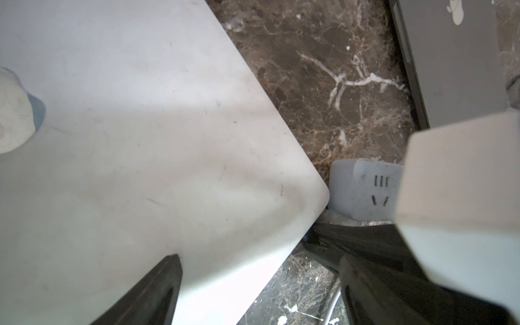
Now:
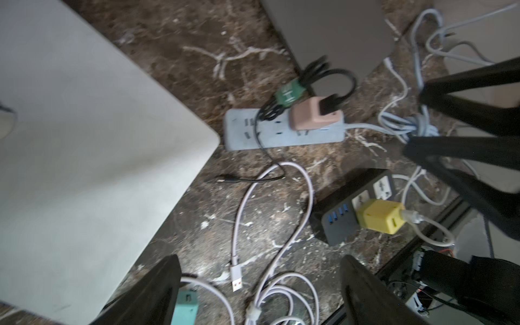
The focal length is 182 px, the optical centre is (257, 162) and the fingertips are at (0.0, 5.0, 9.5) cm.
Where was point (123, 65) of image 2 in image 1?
[230, 60]
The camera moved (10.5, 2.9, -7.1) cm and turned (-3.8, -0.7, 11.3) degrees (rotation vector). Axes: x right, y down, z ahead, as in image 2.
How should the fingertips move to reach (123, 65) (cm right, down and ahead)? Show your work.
Same point in image 1: (230, 60)
Lens distortion: small
With the camera's turn undone = (230, 60) rotated by (3.8, 0.7, -11.3) degrees = (210, 51)
Shift in x = 210 - 123 = 87 px
Pixels from centre = 210 - 257 = -47 px
Depth = (focal length * move right - pixels from centre * move ahead) / shift = (182 * 10.5 - (-47) * (-7.1)) / 87 = (1911 - 333.7) / 87 = 1577.3 / 87 = 18.1 cm
Right of the camera ~ -13.3 cm
Down from the camera ~ -9.1 cm
Offset = (right, down, depth) - fingertips = (-13.3, -9.1, 18.1) - (0.0, 5.0, 9.5) = (-13.3, -14.1, 8.6) cm
Between the fingers? no
